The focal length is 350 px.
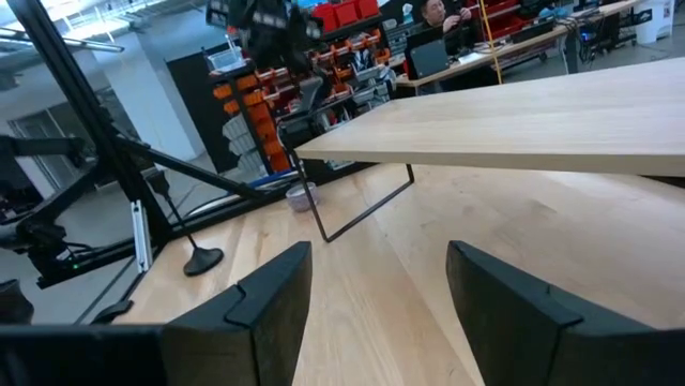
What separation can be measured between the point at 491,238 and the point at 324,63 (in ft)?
7.20

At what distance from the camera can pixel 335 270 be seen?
44.3cm

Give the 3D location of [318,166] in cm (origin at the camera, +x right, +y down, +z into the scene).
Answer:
(-5.7, -6.2, 76.8)

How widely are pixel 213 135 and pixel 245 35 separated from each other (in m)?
3.23

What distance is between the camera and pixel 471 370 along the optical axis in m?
0.26

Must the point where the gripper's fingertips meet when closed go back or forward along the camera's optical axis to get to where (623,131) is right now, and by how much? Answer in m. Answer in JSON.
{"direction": "forward", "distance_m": 0.095}

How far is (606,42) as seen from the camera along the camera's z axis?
3200mm

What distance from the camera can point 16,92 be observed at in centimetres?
372.3

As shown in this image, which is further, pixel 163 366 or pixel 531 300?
pixel 531 300

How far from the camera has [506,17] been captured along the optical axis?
12.578ft

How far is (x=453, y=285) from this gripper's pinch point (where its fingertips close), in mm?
24

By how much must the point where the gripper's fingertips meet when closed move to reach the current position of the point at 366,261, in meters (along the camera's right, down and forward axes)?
(0.018, 0.066, 0.331)

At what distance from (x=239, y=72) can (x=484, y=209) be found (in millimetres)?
2666

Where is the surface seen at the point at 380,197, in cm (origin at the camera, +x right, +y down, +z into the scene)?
(6.3, 0.5, 60.2)

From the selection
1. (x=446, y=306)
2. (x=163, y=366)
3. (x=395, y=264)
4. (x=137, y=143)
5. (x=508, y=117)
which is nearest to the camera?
(x=163, y=366)

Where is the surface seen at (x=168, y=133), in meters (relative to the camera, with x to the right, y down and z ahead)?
(-2.230, -0.776, 4.358)

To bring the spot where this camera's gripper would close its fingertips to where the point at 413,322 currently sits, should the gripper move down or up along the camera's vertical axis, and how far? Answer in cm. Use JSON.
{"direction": "down", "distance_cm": 10.1}

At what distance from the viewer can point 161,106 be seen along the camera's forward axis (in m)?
4.29

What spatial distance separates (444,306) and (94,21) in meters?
5.17

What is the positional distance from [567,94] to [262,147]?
281.4 cm

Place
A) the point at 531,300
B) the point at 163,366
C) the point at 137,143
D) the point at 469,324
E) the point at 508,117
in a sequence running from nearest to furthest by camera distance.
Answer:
1. the point at 163,366
2. the point at 531,300
3. the point at 469,324
4. the point at 508,117
5. the point at 137,143

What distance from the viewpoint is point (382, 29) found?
92.80 inches

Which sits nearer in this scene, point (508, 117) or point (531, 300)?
point (531, 300)

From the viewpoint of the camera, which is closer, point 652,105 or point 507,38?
point 652,105

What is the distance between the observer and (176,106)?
14.174ft

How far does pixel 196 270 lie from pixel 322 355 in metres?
0.33

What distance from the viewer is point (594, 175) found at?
44.3 cm
